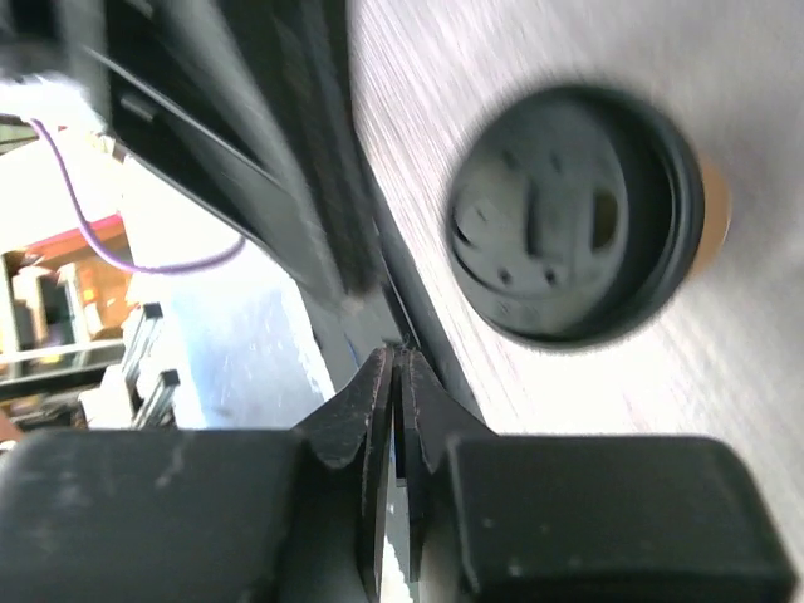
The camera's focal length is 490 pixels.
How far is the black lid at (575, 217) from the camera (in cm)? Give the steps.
Actual span ≈ 7.9 cm
Edges: (575, 87), (575, 346)
Apparent span = 346 - 87 = 259 px
Depth = focal length × actual span / apparent span = 490 × 7.9 / 259 = 14.9 cm
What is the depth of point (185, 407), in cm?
75.8
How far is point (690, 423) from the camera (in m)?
0.220
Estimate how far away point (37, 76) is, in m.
0.115
